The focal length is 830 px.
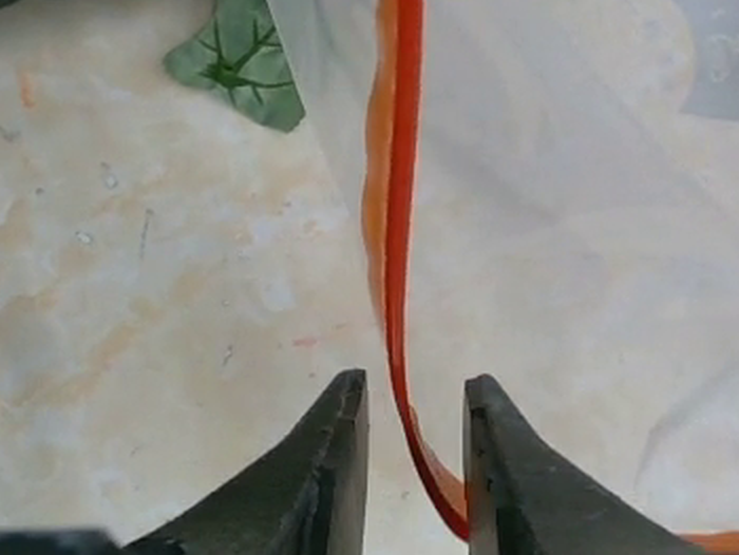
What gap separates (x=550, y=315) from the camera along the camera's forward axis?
14.21 inches

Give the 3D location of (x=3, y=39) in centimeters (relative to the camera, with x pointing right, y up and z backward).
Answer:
(-13.6, 8.9, -31.5)

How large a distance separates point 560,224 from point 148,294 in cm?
18.1

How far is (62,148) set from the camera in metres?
0.315

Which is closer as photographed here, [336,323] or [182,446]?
[182,446]

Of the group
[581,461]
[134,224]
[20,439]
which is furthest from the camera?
[581,461]

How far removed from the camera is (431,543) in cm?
32.8

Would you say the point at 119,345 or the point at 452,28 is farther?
the point at 452,28

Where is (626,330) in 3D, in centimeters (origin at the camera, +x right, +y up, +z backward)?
(11.7, -2.4, -37.1)

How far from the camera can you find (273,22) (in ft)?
1.113

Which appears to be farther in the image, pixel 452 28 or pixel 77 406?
pixel 452 28

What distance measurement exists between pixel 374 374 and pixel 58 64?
171 millimetres

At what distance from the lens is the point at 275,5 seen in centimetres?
32.9

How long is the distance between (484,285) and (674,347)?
99 mm

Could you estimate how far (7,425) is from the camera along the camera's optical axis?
293 millimetres

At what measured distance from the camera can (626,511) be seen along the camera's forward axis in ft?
0.279

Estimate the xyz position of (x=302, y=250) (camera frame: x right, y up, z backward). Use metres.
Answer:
(-0.026, 0.011, -0.335)

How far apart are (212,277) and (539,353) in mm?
143

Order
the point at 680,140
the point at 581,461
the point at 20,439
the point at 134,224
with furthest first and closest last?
the point at 680,140, the point at 581,461, the point at 134,224, the point at 20,439

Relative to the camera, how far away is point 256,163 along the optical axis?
33.5cm

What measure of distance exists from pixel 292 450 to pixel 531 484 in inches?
1.26

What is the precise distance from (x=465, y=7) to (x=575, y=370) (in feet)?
0.562

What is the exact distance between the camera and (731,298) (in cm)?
39.1
